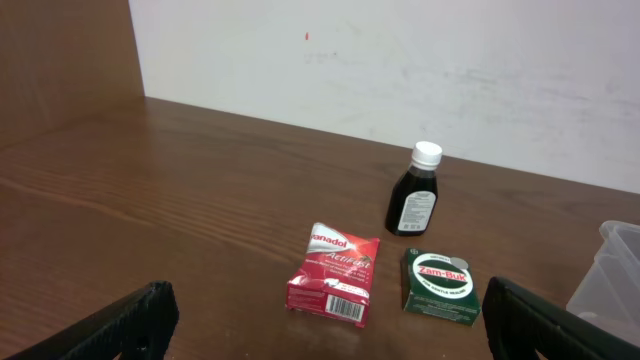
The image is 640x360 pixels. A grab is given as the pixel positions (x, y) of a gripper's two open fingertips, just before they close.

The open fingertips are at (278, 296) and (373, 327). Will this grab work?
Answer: Yes

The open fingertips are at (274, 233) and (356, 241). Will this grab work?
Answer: No

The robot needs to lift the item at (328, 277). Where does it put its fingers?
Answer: [[293, 267], [380, 290]]

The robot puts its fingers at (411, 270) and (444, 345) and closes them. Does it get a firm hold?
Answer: No

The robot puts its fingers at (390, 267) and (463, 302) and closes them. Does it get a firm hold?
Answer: Yes

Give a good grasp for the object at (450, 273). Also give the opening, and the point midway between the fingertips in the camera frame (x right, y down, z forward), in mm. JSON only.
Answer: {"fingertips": [[390, 279], [476, 299]], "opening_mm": 83, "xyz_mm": [106, 106, 313]}

